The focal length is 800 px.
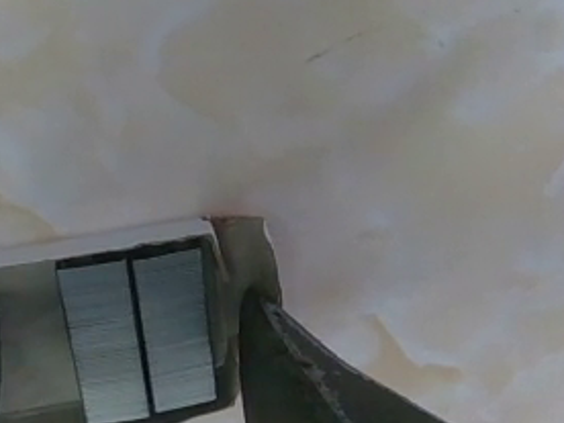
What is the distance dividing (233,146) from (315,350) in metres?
0.042

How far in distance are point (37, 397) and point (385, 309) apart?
7.1 centimetres

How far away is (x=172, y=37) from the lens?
0.431ft

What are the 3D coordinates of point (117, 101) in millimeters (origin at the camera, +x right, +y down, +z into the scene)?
(-28, -19, 134)

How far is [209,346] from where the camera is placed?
154 mm

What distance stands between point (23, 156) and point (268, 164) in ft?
0.143

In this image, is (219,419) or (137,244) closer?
(137,244)

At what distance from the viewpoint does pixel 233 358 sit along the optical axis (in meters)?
0.161

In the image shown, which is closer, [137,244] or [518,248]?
[137,244]

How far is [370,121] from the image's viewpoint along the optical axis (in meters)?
0.148

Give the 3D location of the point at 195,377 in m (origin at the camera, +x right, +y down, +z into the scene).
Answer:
(-0.017, 0.032, 0.156)

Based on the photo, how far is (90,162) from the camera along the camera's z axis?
0.137 meters

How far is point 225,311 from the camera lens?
15.5 centimetres

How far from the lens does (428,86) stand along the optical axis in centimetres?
14.8

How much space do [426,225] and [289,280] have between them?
28 millimetres

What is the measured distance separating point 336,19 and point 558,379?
0.323 feet

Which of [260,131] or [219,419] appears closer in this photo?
[260,131]

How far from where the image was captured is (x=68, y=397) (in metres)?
0.154

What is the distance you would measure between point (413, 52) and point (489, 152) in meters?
0.026

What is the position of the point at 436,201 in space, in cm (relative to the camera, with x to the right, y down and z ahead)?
(2.8, -0.2, 15.9)

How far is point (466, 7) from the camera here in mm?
143
